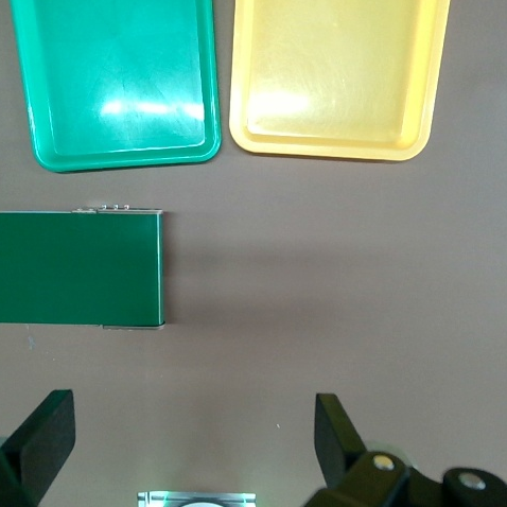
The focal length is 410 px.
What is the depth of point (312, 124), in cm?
55.9
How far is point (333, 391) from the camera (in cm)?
64.6
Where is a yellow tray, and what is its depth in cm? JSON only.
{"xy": [334, 74], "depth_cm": 54.6}
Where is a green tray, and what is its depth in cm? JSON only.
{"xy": [120, 83], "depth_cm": 55.1}
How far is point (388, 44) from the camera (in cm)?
53.7
